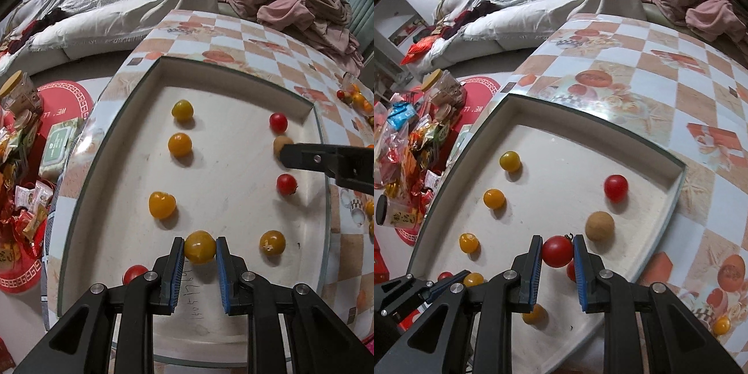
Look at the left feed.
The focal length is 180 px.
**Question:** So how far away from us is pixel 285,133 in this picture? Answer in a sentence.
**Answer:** The scene depth at pixel 285,133 is 18.7 centimeters.

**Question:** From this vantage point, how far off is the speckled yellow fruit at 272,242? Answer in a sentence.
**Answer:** The speckled yellow fruit at 272,242 lies at roughly 12.5 centimeters from the camera.

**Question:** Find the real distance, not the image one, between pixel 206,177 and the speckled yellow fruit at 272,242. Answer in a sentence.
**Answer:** The segment joining pixel 206,177 and the speckled yellow fruit at 272,242 has a length of 8.1 centimeters.

